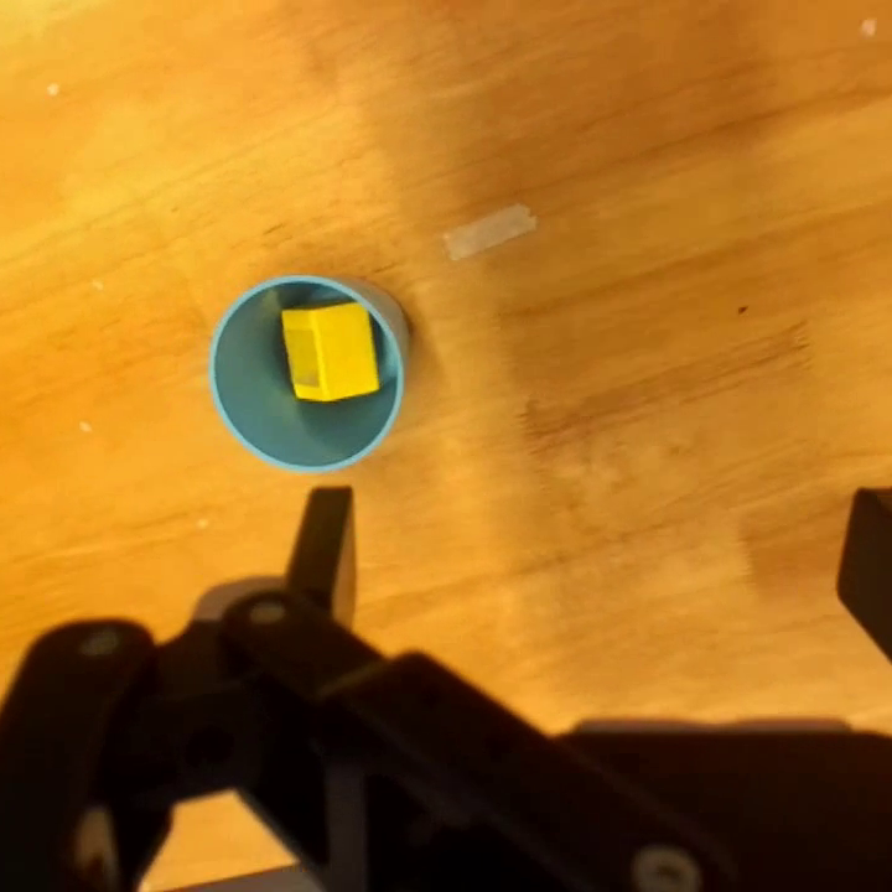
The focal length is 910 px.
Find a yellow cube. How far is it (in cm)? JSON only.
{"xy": [336, 354], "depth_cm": 42.1}
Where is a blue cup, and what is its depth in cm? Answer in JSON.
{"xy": [253, 404], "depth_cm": 40.7}
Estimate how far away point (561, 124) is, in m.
0.39
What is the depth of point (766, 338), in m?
0.41
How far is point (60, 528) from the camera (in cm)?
48.3
